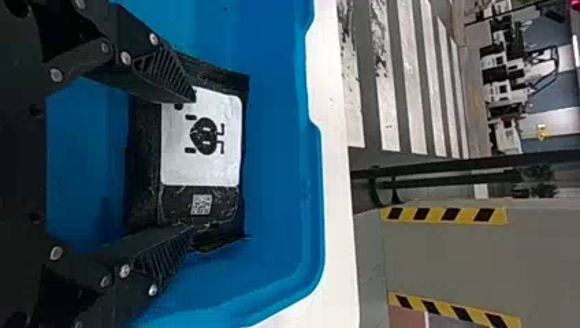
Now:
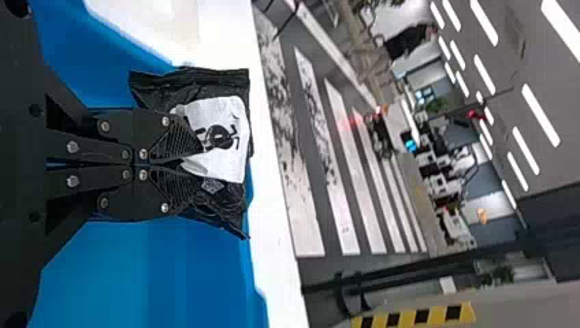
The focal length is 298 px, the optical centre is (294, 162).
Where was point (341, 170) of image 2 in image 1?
[394, 62]
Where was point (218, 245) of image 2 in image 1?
[271, 69]
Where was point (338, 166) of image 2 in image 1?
[392, 57]
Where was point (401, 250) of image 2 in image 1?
[442, 155]
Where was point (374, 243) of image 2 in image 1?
[415, 143]
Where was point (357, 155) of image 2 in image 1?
[415, 47]
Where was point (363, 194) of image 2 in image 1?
[413, 92]
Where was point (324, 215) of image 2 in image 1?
[369, 108]
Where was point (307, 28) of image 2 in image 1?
out of view
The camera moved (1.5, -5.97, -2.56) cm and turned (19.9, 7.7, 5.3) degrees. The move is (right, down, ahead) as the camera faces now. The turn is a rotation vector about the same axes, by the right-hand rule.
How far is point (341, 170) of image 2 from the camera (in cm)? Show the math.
Match in image 1: (394, 62)
Lens distortion: small
Without the rotation = (394, 62) rotated by (-19.9, -7.7, -5.3) degrees = (343, 164)
Parallax in y = 164 − 170 = -6 px, too small to triangulate
Estimated depth ≈ 299.8 cm
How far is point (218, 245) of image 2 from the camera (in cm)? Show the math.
Match in image 1: (271, 69)
Lens distortion: small
Without the rotation = (271, 69) rotated by (-19.9, -7.7, -5.3) degrees = (228, 179)
Parallax in y = 179 − 245 = -66 px
Pixels from centre = 179 − 162 = 17 px
Depth = (focal length × move down − pixels from centre × move ahead) / parallax = (298 × (-5.97) − 17 × (-2.56)) / (-66) = (-1779.06 − (-43.52)) / (-66) = -1735.54 / (-66) = 26.3 cm
